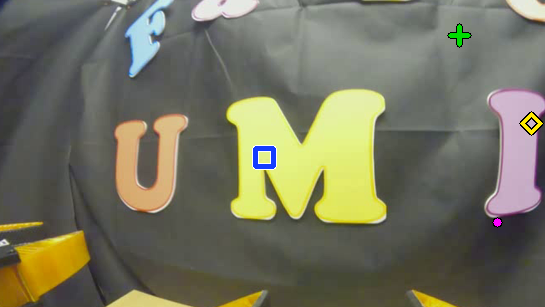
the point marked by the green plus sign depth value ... 46.3 cm
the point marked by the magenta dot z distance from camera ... 39.1 cm
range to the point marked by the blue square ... 58.3 cm
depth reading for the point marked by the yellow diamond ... 34.6 cm
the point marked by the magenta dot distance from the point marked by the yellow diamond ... 25.7 cm
